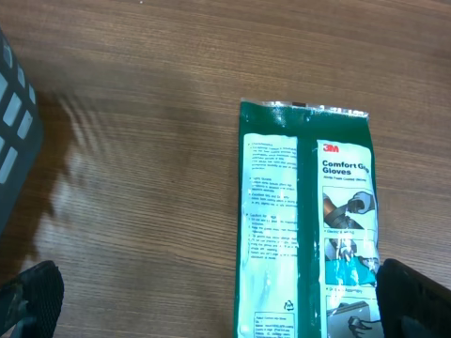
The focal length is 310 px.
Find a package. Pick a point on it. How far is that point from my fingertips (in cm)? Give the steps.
Where the fingertips would meet: at (218, 277), depth ≈ 9.5 cm
Package: at (307, 262), depth ≈ 25.7 cm
Ahead = object depth - fingertip depth = 25.7 - 9.5 = 16.2 cm
Right of the fingertips ≈ 7.4 cm
Down from the fingertips ≈ 4.4 cm
Distance = sqrt(ahead^2 + right^2 + down^2) = sqrt(16.2^2 + 7.4^2 + 4.4^2) = 18.3 cm
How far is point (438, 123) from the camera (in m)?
0.338
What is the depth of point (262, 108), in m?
0.316
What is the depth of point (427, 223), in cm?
29.7
